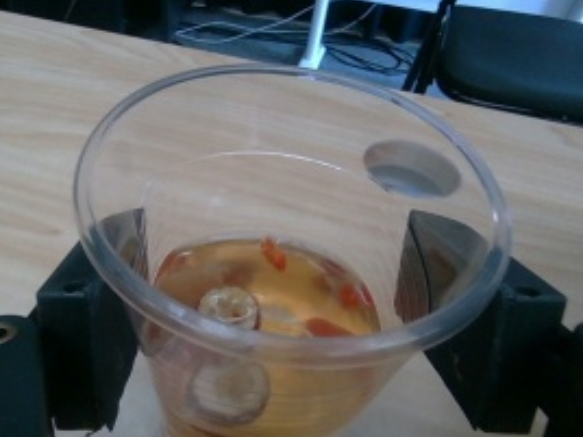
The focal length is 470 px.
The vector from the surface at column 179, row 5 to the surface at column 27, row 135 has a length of 58 inches.
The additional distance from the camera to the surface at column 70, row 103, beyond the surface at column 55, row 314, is 7 inches.
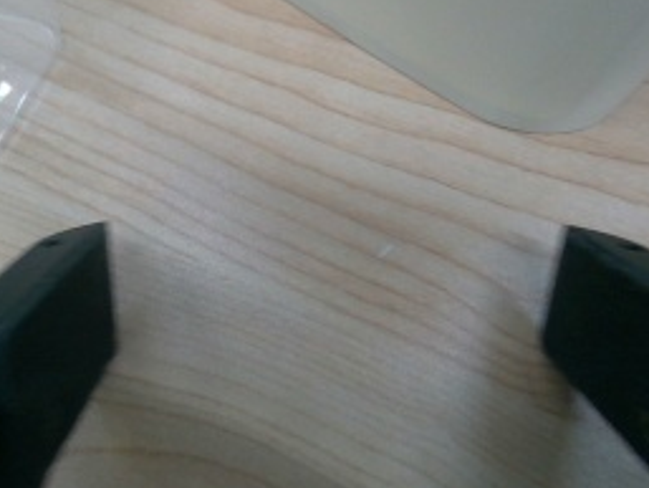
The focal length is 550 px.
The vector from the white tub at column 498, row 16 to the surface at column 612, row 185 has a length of 2 inches.
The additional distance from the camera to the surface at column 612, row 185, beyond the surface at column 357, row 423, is 1 inch.
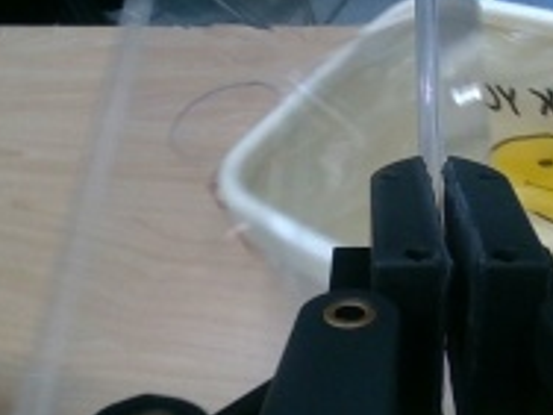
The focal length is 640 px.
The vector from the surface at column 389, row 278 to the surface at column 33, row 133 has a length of 23 inches.
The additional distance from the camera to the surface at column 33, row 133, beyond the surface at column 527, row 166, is 10 inches.
